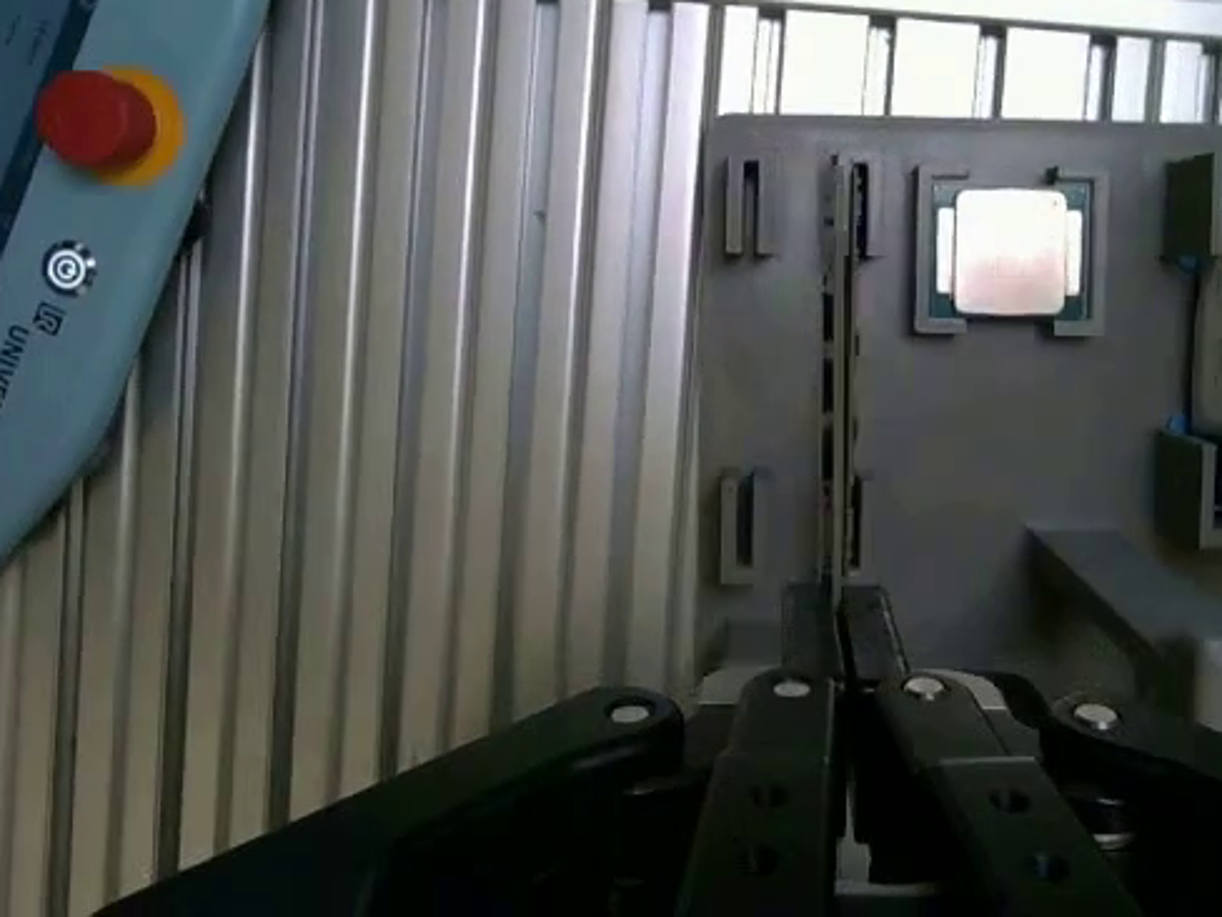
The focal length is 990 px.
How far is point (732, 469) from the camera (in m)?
0.350
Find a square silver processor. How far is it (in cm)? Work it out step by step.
Location: (1012, 254)
Opposite edges: (1010, 189), (1010, 316)
Apparent size = 316 - 189 = 127 px
Real size: about 4.3 cm
Distance = focal length * real size / apparent size = 990 * 4.3 / 127 = 33.5 cm
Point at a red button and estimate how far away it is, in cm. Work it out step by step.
Location: (93, 121)
Opposite edges: (75, 166), (114, 79)
Apparent size = sqrt((114 - 75)^2 + (166 - 79)^2) = 95 px
Real size: about 2.9 cm
Distance = focal length * real size / apparent size = 990 * 2.9 / 95 = 30.2 cm
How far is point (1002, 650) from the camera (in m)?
0.350
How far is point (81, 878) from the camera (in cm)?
36.1
